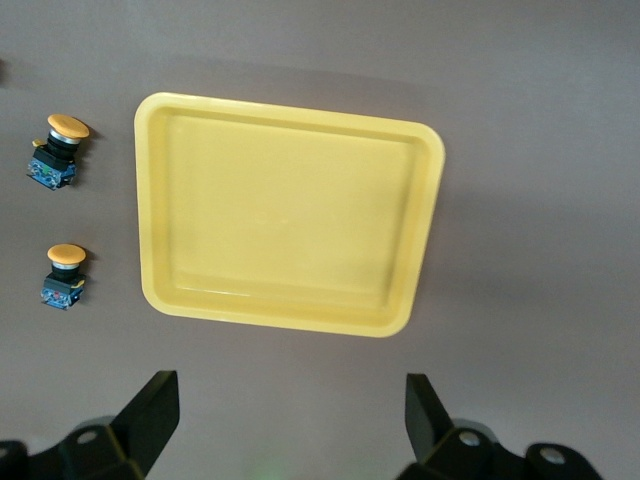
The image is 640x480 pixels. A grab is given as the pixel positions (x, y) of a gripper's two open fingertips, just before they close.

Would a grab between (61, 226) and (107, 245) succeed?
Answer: No

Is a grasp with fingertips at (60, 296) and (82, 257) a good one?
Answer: No

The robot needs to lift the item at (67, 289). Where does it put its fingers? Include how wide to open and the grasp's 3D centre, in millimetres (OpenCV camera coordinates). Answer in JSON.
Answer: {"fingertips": [[48, 267], [93, 282]], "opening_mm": 58, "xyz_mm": [-323, 43, 493]}

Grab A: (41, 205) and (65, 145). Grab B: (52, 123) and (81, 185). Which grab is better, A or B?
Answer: B

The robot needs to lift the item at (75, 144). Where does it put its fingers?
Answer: [[36, 133], [88, 166]]

